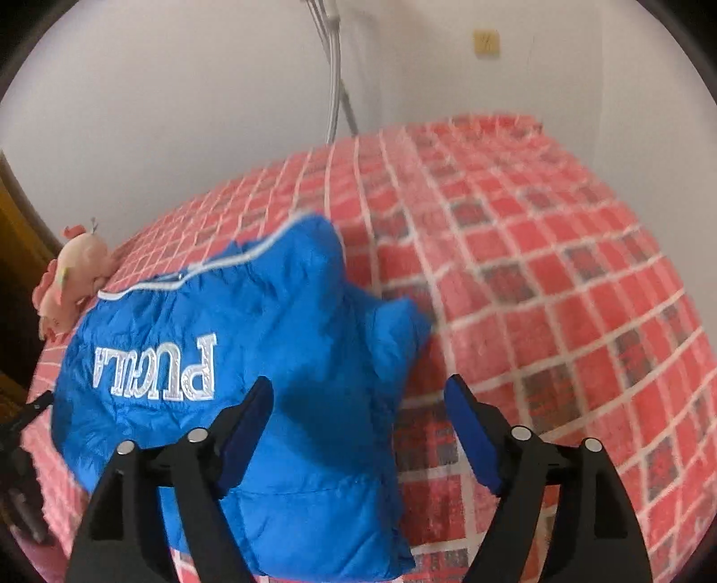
* **excess range of pixel <303, 304> relative to pixel <321, 389>:** 3.2 centimetres
* **excess range of pixel <396, 458> relative to pixel <233, 419>:** 7.7 centimetres
* **camera depth of pixel <148, 407>:** 17.1 centimetres
* **lens-to-pixel <233, 348> distance:** 18.0 centimetres
* **pixel <317, 273> range from camera:** 17.7 centimetres
